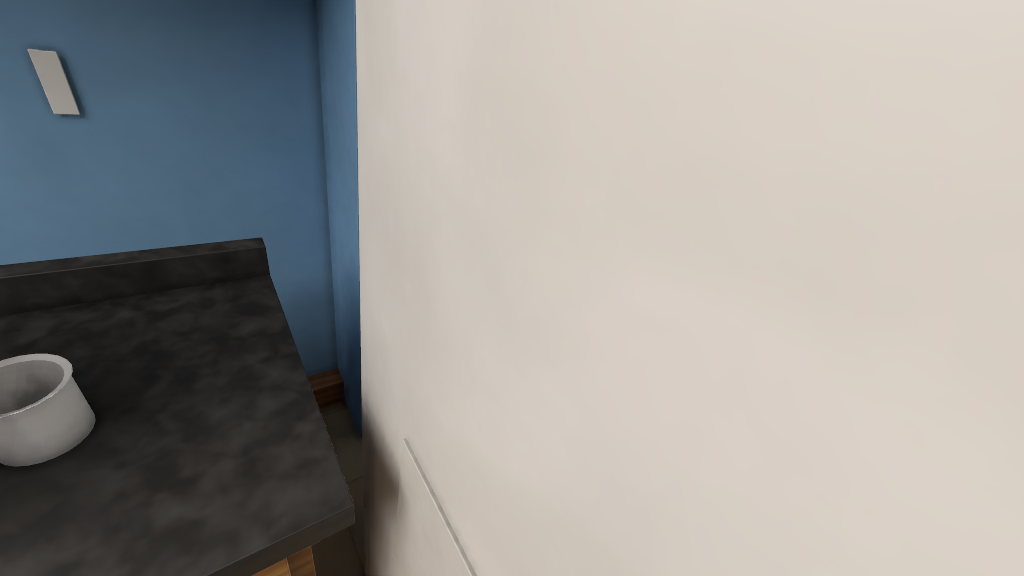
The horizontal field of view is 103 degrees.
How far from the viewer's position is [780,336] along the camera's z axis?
0.16 metres

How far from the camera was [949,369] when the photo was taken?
12.1cm

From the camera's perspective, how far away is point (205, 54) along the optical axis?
93.7 cm

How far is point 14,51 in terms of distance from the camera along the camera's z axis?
783 mm

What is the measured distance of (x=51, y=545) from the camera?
433 millimetres

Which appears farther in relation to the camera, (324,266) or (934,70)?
(324,266)

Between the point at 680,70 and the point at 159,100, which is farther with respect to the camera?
the point at 159,100

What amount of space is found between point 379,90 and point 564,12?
0.917ft

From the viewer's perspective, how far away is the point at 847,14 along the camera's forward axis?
0.406ft

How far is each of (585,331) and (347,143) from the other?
0.97 m

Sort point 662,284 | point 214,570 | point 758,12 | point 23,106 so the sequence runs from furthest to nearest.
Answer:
point 23,106 → point 214,570 → point 662,284 → point 758,12

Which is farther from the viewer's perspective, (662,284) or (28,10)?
(28,10)

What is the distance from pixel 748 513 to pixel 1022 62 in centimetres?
17.7

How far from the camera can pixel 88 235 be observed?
100.2 centimetres

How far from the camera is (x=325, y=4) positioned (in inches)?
37.03

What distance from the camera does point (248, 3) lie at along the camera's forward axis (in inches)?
36.60

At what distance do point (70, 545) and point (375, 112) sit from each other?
56.9cm

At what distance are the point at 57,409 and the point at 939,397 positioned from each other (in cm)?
76.8

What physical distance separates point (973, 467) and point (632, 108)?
17.3 cm

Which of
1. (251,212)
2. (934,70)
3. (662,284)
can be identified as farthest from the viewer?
(251,212)

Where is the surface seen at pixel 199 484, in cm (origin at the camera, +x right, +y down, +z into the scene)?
(-39.1, 24.6, 50.9)

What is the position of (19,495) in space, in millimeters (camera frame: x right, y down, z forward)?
(-560, 236, 463)

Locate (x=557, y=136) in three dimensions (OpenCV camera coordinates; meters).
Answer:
(0.026, -0.086, 0.232)
